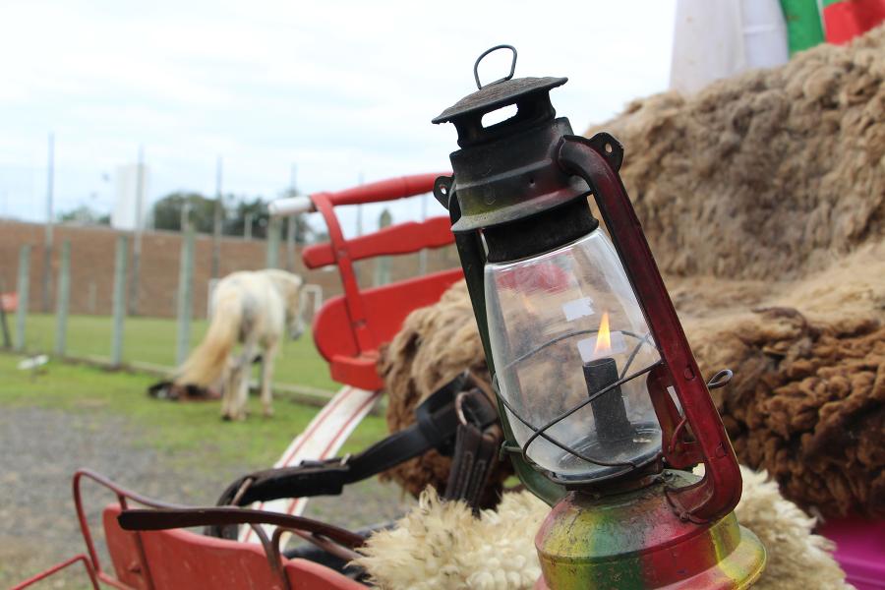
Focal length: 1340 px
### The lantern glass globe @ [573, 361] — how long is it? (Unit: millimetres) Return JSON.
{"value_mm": 120}

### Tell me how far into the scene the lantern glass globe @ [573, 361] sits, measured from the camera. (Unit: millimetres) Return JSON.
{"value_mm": 698}

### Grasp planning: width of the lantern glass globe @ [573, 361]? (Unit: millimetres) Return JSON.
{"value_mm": 83}

